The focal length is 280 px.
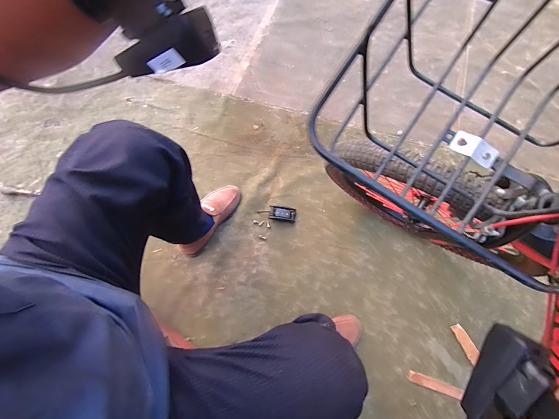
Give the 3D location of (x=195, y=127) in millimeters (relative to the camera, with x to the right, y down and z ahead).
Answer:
(-311, -302, 1039)

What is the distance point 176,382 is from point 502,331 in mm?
347

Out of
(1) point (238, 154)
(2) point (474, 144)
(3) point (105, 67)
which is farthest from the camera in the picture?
(3) point (105, 67)

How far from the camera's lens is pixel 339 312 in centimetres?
78.4

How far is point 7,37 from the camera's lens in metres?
0.173

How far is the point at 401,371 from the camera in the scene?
716 mm

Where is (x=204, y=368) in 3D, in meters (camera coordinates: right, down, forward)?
(-0.095, 0.202, 0.354)

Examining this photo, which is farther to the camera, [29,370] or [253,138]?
[253,138]

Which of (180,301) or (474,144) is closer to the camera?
(474,144)

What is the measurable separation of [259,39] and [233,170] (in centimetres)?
61.5

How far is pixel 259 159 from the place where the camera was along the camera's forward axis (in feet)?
3.231

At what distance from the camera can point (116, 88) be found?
107.3cm

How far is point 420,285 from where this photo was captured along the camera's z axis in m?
0.818

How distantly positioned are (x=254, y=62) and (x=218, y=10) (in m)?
0.322

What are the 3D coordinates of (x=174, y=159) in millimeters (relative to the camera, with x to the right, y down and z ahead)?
(-182, -86, 487)

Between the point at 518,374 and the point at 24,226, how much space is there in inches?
22.48

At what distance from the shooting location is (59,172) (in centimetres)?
40.5

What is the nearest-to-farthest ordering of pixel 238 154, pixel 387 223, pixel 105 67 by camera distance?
pixel 387 223 < pixel 238 154 < pixel 105 67

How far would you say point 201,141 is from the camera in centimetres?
101.8

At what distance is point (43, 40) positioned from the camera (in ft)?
0.595

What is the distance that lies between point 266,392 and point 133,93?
1143 millimetres

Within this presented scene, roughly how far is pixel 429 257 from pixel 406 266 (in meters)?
0.080

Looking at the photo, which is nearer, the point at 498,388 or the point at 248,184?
the point at 498,388
